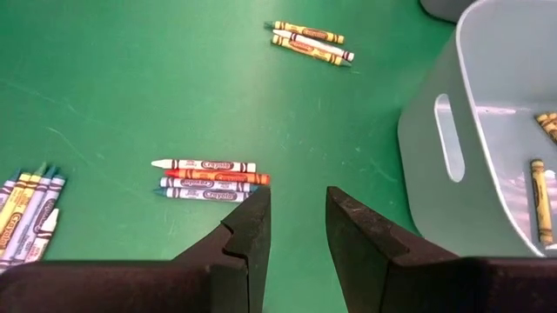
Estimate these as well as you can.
Would a gripper moving from the yellow crayon @ x=302, y=48 to the pale blue crayon @ x=30, y=213 need to go rightward in the frame? -> no
If the yellow crayon @ x=302, y=48 were exchanged with the pale blue crayon @ x=30, y=213, would the yellow crayon @ x=302, y=48 have to travel leftward in the camera's view? -> yes
